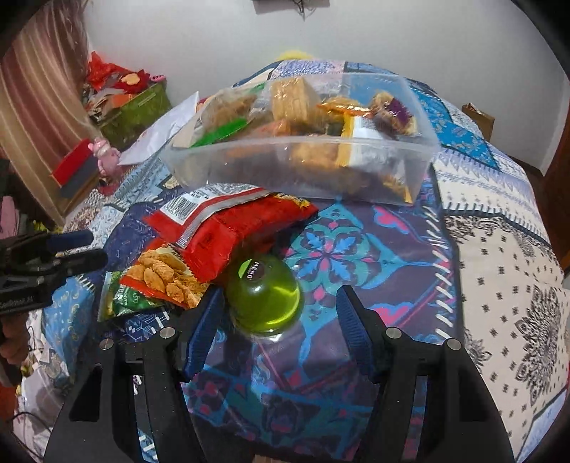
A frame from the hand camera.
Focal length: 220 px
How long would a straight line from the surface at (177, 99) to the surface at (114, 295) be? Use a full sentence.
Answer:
A string stretched from the surface at (177, 99) to the surface at (114, 295) would measure 1766 millimetres.
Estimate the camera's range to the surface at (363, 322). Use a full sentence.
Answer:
The surface at (363, 322) appears at a camera distance of 80 millimetres.
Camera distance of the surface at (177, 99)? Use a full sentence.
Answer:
By my estimate, the surface at (177, 99) is 1347 millimetres from the camera.
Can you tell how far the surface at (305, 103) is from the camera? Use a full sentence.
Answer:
The estimated depth of the surface at (305, 103) from the camera is 192 millimetres.
